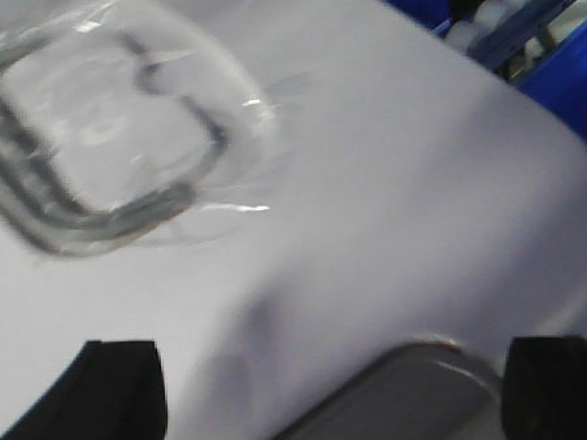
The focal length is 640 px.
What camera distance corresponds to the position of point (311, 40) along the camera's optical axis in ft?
0.81

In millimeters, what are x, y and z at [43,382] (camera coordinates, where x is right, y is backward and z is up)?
(-66, -178, -43)

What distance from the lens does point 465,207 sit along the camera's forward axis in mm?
191

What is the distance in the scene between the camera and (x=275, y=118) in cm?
22.2

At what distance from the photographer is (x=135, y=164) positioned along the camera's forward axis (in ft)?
0.68

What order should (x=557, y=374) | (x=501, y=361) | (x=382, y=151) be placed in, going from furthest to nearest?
(x=382, y=151)
(x=501, y=361)
(x=557, y=374)

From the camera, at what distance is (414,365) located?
162 millimetres

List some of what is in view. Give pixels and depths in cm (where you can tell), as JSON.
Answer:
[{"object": "lid", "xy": [401, 149], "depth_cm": 20.9}, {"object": "clear handle", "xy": [104, 136]}]

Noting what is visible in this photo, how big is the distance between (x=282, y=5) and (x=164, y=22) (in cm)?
5.0

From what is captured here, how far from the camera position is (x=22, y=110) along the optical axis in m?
0.21

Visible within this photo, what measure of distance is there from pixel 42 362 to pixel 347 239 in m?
0.09

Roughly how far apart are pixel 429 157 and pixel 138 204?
9.2cm

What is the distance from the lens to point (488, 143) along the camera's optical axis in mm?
204

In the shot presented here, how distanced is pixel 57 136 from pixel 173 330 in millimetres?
76

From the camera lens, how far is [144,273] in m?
0.19

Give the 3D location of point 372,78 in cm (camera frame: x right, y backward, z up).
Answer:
(2.8, -23.2, 5.1)

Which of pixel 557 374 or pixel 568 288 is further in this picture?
pixel 568 288
